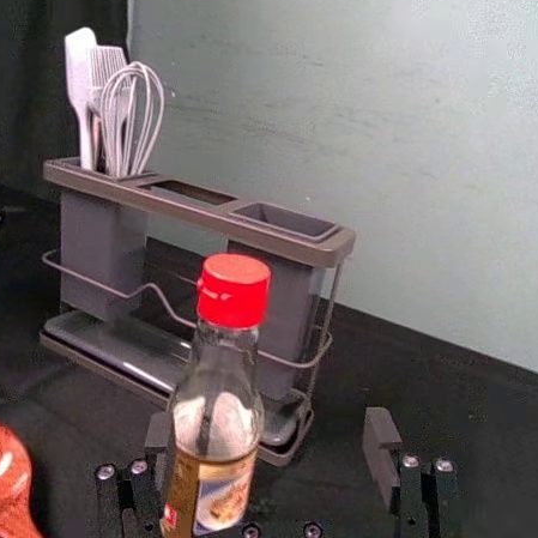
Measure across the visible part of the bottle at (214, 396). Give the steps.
Actual size ≈ 4.1 cm
Edge pixels: (173, 393), (261, 400)
Apparent size = √((261 − 173)² + (400 − 393)²) = 88 px
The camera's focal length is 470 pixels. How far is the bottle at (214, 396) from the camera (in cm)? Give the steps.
Depth = focal length × actual size ÷ apparent size = 470 × 4.1 ÷ 88 = 21.9 cm
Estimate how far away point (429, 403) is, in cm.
42.0
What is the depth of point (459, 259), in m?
0.79
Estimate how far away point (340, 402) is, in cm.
40.4
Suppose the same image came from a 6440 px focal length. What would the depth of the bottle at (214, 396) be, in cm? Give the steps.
Depth = focal length × actual size ÷ apparent size = 6440 × 4.1 ÷ 88 = 300.0 cm
